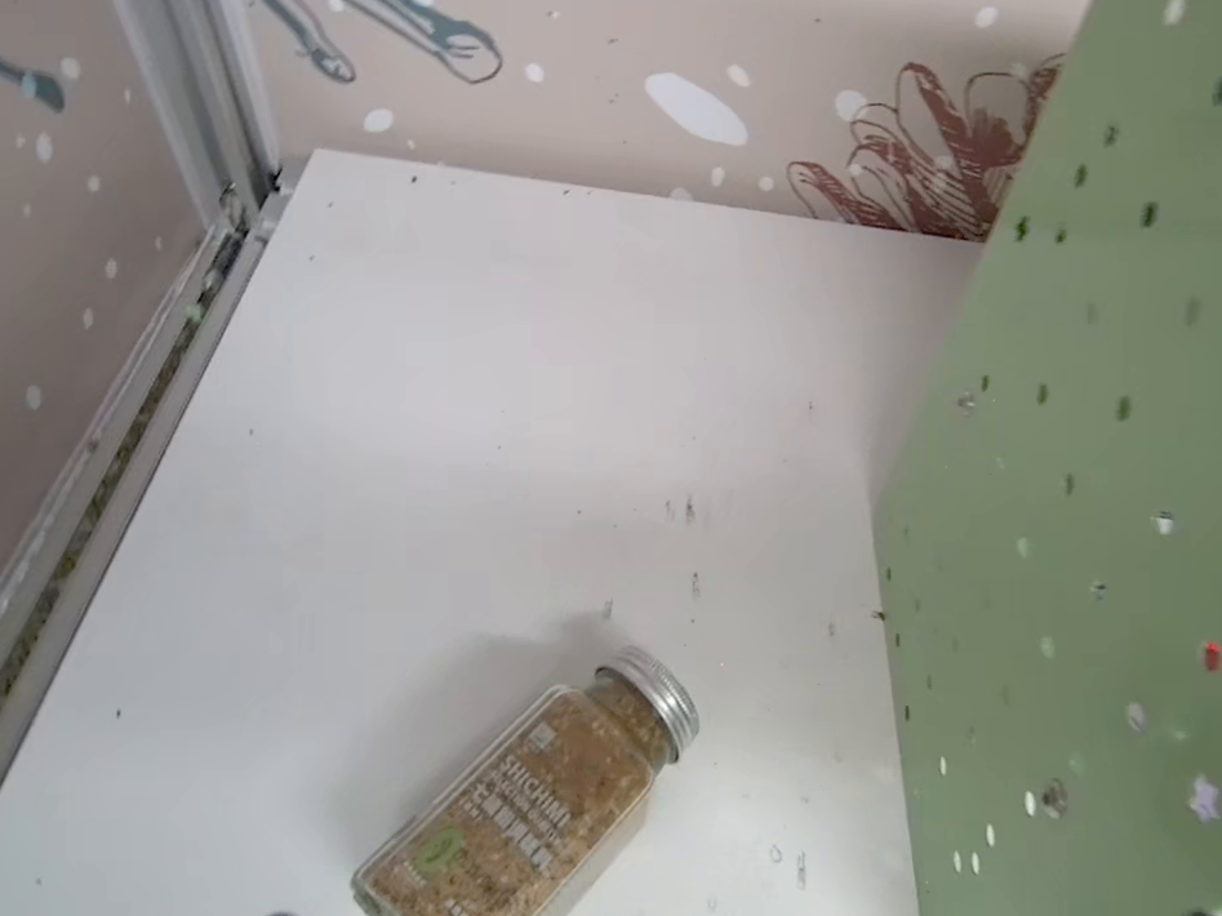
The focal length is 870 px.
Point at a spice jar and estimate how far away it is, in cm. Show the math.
Position in the image: (483, 874)
Endpoints: (475, 759), (594, 877)
Span in the image = √((594 - 475)² + (877 - 759)²) = 168 px
True span ≈ 5.2 cm
Distance = focal length × true span / span in the image = 870 × 5.2 / 168 = 26.9 cm
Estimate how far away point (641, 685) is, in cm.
30.9
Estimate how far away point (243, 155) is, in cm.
51.2
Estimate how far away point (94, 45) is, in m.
0.421
